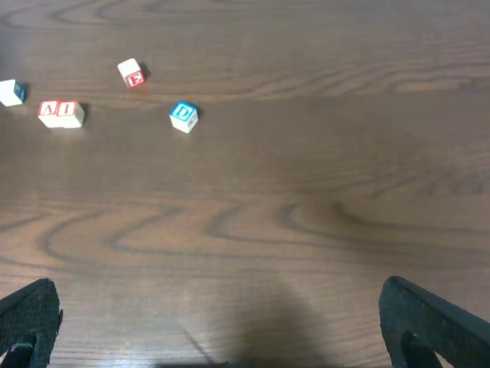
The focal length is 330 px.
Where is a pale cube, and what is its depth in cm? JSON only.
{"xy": [9, 90], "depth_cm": 54.3}
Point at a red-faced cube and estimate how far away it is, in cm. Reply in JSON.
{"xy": [132, 75], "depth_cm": 54.1}
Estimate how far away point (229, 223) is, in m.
0.447
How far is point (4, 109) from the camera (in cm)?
56.3
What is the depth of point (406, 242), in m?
0.417
